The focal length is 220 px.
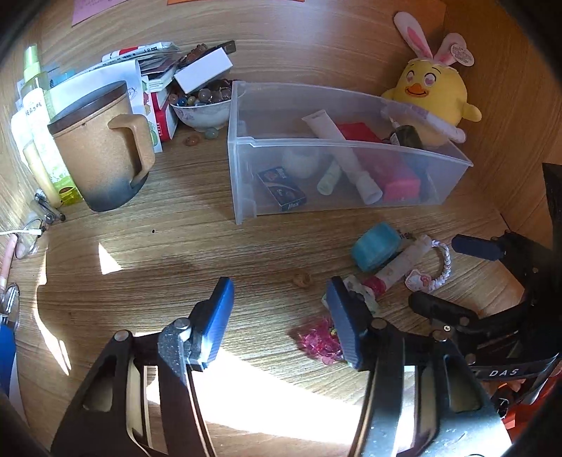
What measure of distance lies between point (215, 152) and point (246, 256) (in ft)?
0.500

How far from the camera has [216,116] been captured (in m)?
0.244

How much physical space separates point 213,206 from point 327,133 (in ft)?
0.514

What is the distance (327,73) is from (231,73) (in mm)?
170

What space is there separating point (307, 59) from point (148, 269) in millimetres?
381

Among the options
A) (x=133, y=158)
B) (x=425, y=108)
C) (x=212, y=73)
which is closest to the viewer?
(x=133, y=158)

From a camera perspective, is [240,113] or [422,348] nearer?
[422,348]

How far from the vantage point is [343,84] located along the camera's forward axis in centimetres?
33.3

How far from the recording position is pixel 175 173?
217 millimetres

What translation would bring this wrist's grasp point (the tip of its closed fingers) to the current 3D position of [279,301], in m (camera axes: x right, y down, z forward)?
(-0.001, 0.016, 0.011)

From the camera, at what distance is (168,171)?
219 mm

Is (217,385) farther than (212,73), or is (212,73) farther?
(212,73)

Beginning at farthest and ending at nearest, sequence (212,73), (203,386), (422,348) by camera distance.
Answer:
(212,73) > (203,386) > (422,348)

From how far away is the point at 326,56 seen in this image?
0.931 ft

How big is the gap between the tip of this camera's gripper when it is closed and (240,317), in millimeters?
36

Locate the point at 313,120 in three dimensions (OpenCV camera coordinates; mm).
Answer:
(42, -137, 251)

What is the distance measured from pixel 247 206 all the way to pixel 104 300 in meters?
0.145

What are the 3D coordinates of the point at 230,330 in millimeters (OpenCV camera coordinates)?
(-33, 66, 126)

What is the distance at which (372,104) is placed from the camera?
0.847 ft

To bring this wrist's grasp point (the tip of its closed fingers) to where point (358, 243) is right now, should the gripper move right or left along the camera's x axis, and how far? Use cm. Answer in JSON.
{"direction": "right", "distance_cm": 5.5}

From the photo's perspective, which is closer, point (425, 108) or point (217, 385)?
point (217, 385)

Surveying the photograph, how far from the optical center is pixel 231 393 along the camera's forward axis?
0.326 ft

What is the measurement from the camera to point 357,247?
0.475 feet

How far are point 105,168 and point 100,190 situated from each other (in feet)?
0.079

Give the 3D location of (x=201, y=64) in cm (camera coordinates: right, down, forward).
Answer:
(-10.0, -20.7, 20.2)

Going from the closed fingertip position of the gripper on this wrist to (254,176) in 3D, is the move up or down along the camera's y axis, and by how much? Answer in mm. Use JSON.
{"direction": "up", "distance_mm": 70}

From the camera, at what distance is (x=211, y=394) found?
0.097 metres
